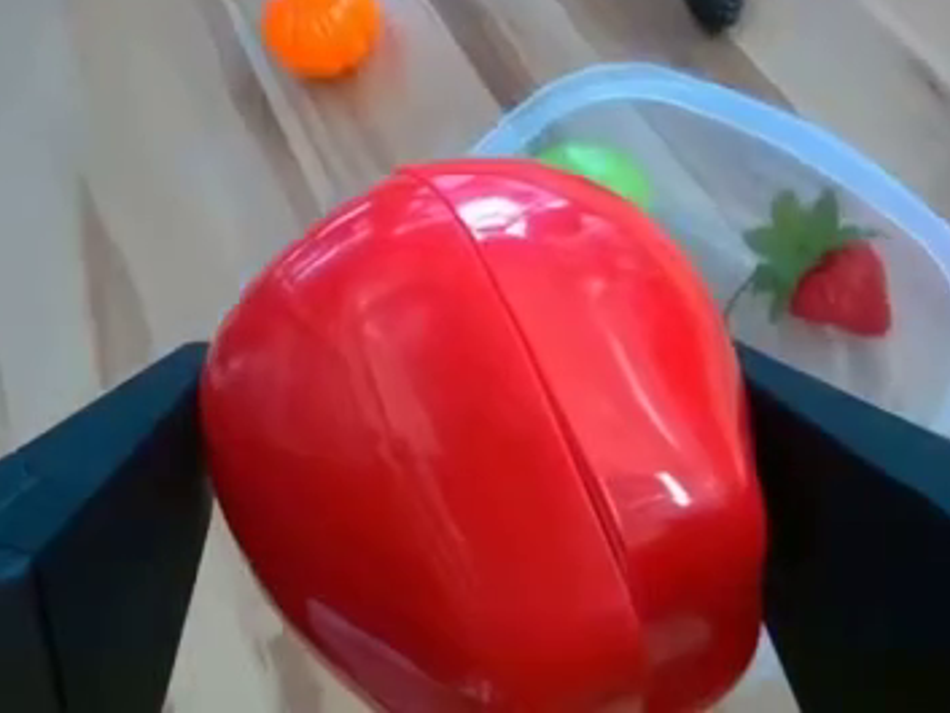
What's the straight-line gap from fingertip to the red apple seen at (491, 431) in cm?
About 3.4 centimetres.

